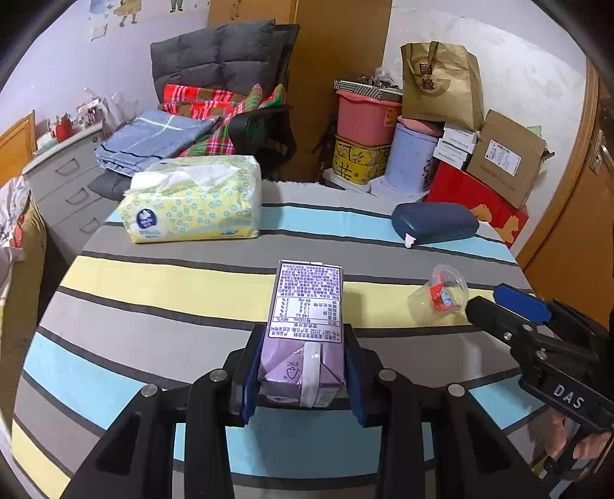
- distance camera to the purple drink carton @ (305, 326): 9.0 cm.
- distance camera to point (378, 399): 6.7 cm.
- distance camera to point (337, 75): 66.8 cm.
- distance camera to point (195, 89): 47.4 cm.
